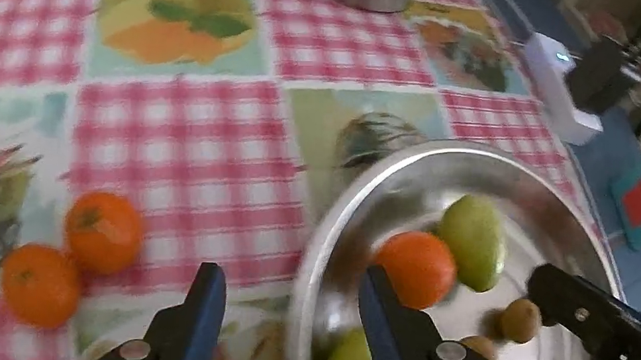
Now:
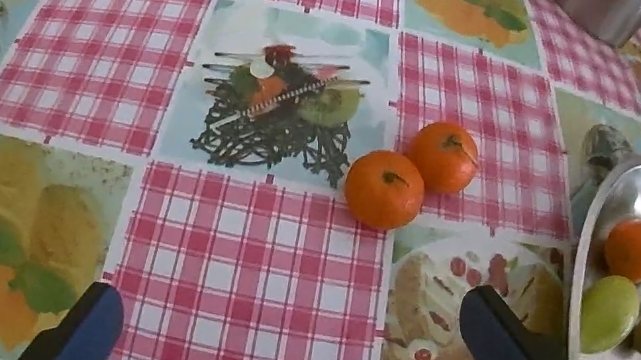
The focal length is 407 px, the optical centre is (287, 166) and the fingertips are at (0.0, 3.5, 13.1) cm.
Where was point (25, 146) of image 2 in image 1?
out of view
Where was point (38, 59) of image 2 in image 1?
out of view
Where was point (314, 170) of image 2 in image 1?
out of view
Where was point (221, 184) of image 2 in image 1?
out of view
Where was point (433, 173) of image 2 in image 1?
[89, 254]
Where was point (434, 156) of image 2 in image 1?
[78, 238]
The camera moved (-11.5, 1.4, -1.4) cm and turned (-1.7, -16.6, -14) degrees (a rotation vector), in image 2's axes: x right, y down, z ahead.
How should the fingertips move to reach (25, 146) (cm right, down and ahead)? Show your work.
Match in image 1: out of view, so can't triangulate
Depth by eye ≈ 19.1 cm
Right of the camera ≈ -14.5 cm
Down from the camera ≈ -1.1 cm
From the fingertips = (right, down, depth) - fingertips = (-14.5, -1.1, 19.1) - (0.0, 3.5, 13.1) = (-14.5, -4.6, 6.0) cm
Between the fingers? no
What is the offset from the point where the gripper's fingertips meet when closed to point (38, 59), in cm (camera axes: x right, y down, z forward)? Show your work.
Match in image 1: out of view, so can't triangulate
Depth by eye ≈ 21.6 cm
Right of the camera ≈ -15.8 cm
Down from the camera ≈ -6.8 cm
From the fingertips = (right, down, depth) - fingertips = (-15.8, -6.8, 21.6) - (0.0, 3.5, 13.1) = (-15.8, -10.3, 8.5) cm
Between the fingers? no
